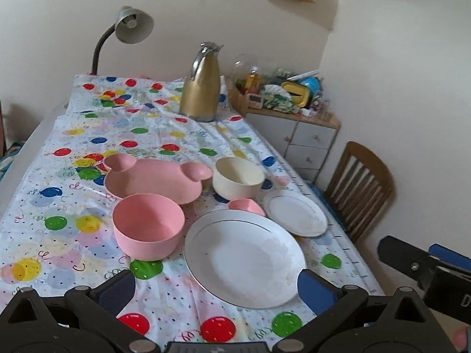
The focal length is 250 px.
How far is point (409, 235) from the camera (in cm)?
91.2
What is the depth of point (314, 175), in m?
1.472
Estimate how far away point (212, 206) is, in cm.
52.8
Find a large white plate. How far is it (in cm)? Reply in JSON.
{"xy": [243, 256], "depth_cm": 44.1}
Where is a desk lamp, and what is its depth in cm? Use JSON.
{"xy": [128, 23], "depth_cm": 69.6}
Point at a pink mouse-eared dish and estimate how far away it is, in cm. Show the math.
Position in the image: (155, 180)
Edge pixels: (107, 173), (202, 185)
Size in pixels = sqrt((202 - 107)**2 + (185 - 173)**2) = 96 px
Real size ~ 20.5 cm
Depth = focal length * real size / size in pixels = 250 * 20.5 / 96 = 53.4 cm
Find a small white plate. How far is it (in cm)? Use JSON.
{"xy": [294, 212], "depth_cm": 57.2}
